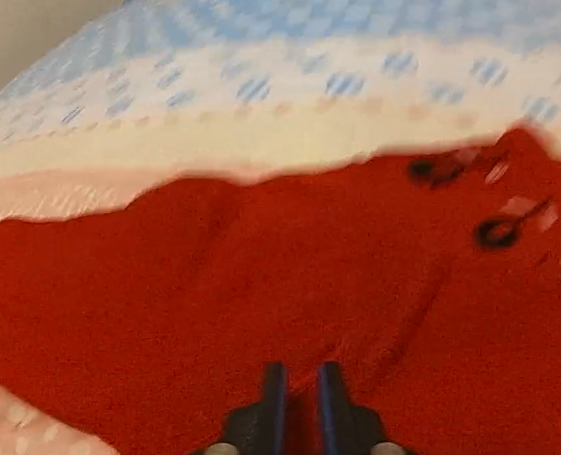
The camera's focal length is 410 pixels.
Measured from the camera, the surface at (x=132, y=155) is 0.297 meters away.
Measured from the camera, the surface at (x=290, y=146) is 0.251 meters away.
The surface at (x=192, y=177) lies at roughly 0.232 meters from the camera.
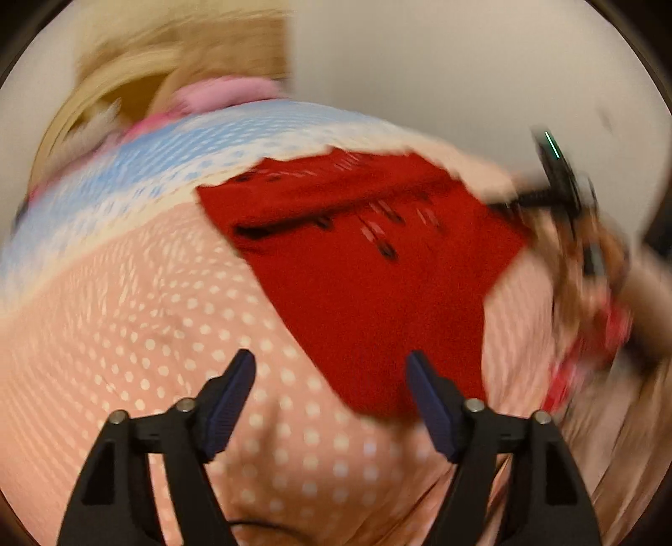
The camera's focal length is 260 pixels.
Measured from the camera, the surface at (x=479, y=353) is 0.177 meters away.
Measured from the camera, the surface at (x=296, y=368) is 0.170 meters away.
The surface at (x=539, y=349) lies at roughly 0.199 meters from the camera.
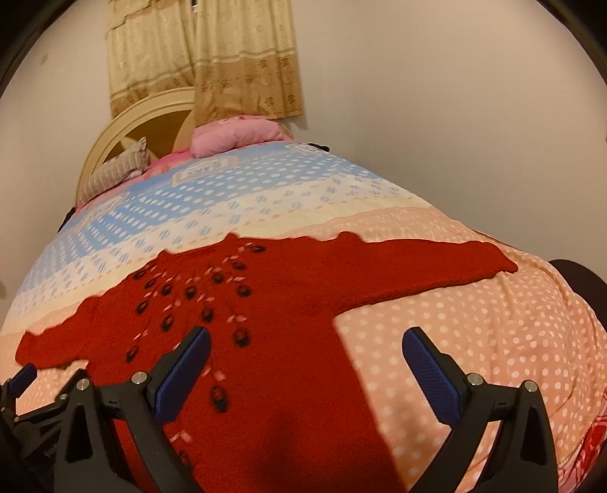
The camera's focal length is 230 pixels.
Measured from the camera, the surface at (x=189, y=302) is 0.309 meters away.
Measured from the camera, the surface at (x=335, y=78) is 1.535 meters away.
The surface at (x=218, y=82) lies at roughly 1.234 meters from the camera.
